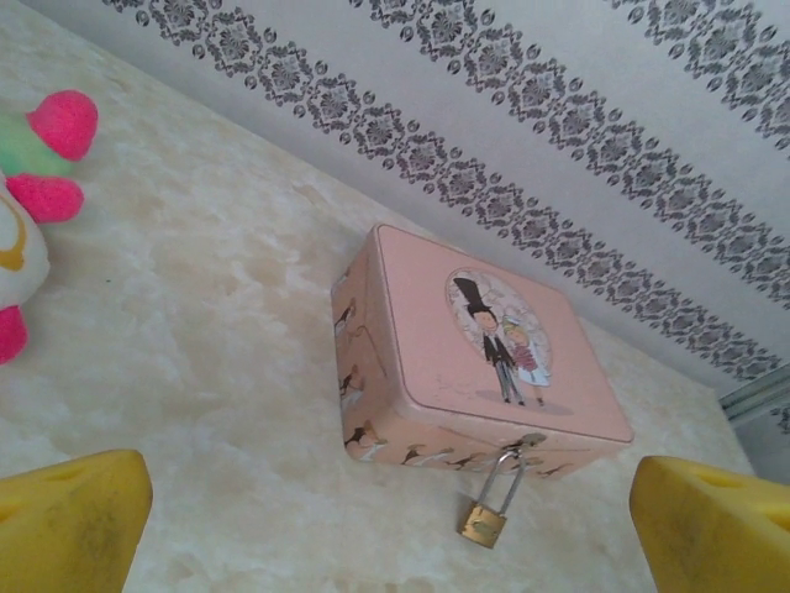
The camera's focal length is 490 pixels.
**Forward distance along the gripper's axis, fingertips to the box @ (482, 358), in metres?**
0.25 m

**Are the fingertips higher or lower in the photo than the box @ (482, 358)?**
lower

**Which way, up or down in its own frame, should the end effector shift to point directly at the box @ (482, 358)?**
down

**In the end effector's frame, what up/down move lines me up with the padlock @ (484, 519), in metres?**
down: 0.24 m

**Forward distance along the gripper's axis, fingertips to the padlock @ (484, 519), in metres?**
0.19 m

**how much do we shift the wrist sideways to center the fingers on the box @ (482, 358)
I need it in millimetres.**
right: 70 mm

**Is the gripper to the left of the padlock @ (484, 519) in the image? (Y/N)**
Y

